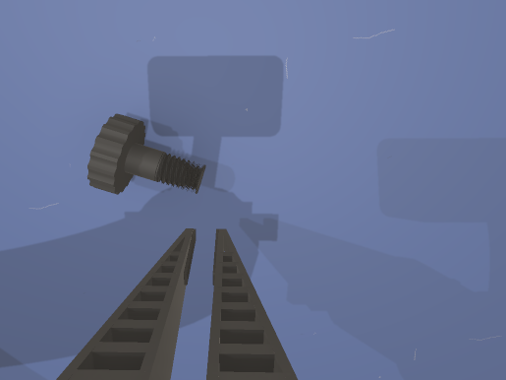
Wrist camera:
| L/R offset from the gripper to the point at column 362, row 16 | Right: 75 millimetres. |
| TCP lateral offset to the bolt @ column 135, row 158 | Left: 34 millimetres. |
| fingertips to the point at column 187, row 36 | Left: 11 millimetres, then up: 87 millimetres, then forward: 42 millimetres. |
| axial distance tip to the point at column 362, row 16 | 40 millimetres. |
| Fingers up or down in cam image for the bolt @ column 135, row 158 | Up. |
